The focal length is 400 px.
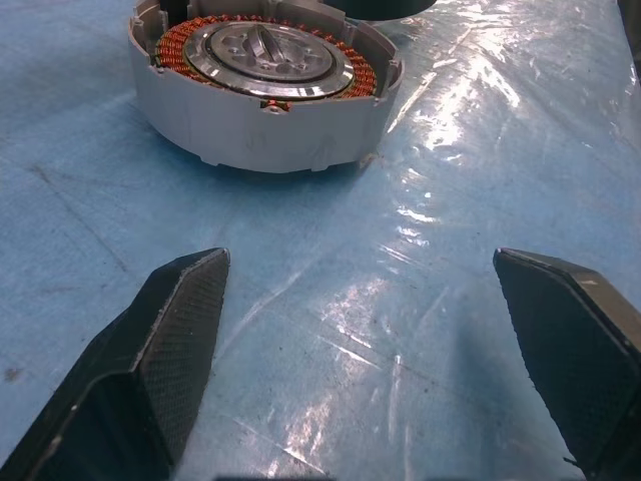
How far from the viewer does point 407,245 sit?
12.8cm

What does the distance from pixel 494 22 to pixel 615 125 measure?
0.465ft

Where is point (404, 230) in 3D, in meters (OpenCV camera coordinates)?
(0.026, -0.002, 0.132)

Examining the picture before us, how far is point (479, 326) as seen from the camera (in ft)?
0.365

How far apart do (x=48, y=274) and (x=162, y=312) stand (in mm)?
53

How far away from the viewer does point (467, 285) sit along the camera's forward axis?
0.396 feet

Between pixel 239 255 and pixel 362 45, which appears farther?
pixel 362 45

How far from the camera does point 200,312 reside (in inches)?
3.30

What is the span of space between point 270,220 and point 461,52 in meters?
0.196

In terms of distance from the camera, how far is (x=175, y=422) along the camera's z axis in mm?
71

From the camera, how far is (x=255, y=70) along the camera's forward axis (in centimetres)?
13.2

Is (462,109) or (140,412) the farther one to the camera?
(462,109)

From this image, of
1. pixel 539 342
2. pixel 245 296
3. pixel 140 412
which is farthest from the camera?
pixel 245 296

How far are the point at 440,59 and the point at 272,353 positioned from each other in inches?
8.27

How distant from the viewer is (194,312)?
0.081m

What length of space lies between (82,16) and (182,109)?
0.133 m

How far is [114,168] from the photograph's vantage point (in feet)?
0.418

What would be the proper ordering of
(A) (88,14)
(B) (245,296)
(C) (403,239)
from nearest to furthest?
(B) (245,296) → (C) (403,239) → (A) (88,14)

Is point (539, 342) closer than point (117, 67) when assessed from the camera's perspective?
Yes

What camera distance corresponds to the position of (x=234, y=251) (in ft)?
0.376

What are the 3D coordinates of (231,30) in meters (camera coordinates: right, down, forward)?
(-0.035, -0.078, 0.148)

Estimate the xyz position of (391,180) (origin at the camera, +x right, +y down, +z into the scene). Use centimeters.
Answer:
(2.5, -2.2, 14.9)

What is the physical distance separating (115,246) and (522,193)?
146 mm
